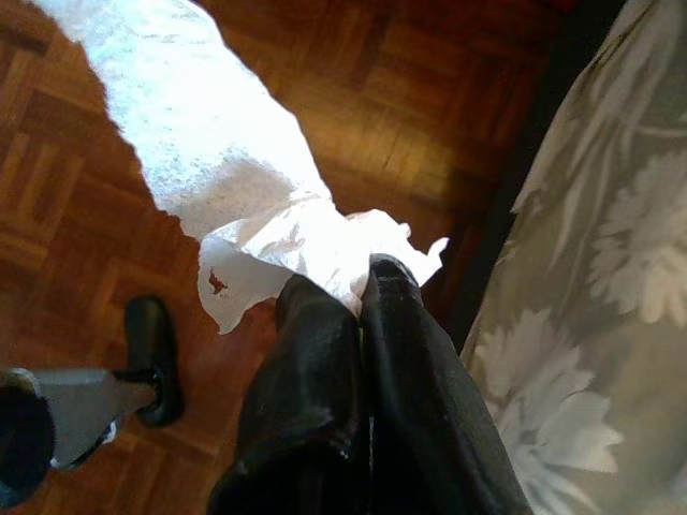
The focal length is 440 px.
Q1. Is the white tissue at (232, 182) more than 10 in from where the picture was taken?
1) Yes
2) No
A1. 2) No

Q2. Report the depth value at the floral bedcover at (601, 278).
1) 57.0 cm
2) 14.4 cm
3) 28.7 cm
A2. 3) 28.7 cm

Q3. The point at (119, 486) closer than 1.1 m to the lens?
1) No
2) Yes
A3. 2) Yes

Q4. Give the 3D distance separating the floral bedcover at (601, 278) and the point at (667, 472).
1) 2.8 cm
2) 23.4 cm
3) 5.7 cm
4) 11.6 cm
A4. 4) 11.6 cm

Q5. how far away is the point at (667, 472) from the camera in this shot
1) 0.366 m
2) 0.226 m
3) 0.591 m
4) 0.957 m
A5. 2) 0.226 m

